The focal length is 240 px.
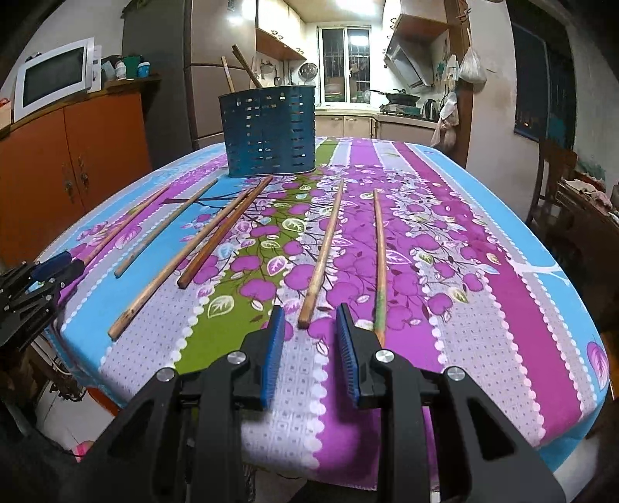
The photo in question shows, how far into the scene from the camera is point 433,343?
0.373 feet

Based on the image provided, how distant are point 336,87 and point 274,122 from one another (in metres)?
3.597

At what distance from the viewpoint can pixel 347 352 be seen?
0.087m

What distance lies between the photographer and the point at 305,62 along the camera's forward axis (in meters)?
2.660

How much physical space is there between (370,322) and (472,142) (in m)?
1.579

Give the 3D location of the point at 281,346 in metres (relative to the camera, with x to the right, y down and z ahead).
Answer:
(-0.014, 0.043, 0.108)

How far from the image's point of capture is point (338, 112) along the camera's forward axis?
273.3cm

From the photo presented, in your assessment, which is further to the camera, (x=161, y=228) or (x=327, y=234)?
(x=161, y=228)

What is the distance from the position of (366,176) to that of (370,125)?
2.913 m

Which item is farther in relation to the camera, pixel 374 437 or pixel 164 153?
pixel 164 153

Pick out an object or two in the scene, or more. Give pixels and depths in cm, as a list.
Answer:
- desk [502, 271]: 15.6 cm
- utensil holder [269, 131]: 31.4 cm

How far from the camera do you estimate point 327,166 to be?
393mm

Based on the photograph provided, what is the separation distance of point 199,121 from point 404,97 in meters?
1.888

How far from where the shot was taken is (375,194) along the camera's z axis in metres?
0.273

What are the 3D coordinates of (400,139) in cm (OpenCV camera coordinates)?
(64.3, -83.8, 148.6)

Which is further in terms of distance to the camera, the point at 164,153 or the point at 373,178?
the point at 164,153

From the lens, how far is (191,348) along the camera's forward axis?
0.379ft

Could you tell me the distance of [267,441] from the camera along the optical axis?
0.076 meters
